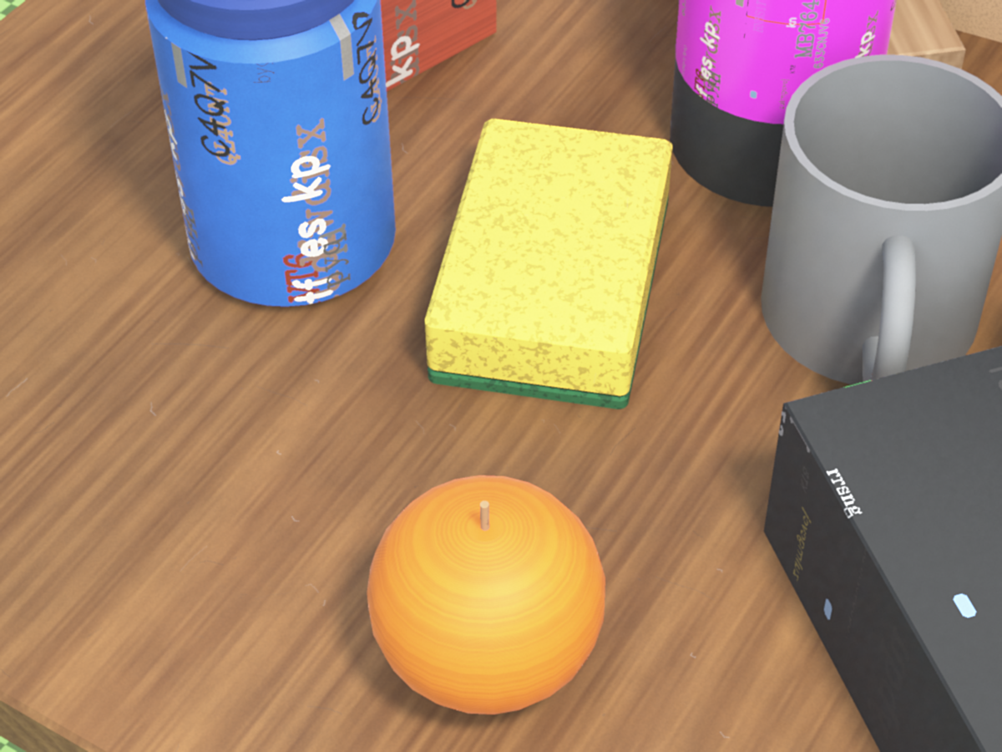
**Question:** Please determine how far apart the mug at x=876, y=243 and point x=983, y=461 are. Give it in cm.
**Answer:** 8.8 cm.

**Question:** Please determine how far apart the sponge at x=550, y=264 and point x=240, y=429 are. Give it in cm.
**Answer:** 11.7 cm.

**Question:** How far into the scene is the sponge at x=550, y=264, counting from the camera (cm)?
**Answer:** 64.8 cm.

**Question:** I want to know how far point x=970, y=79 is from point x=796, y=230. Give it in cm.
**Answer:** 7.7 cm.

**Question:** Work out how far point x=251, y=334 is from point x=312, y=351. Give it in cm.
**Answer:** 2.3 cm.

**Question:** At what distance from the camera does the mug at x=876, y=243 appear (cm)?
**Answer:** 60.3 cm.

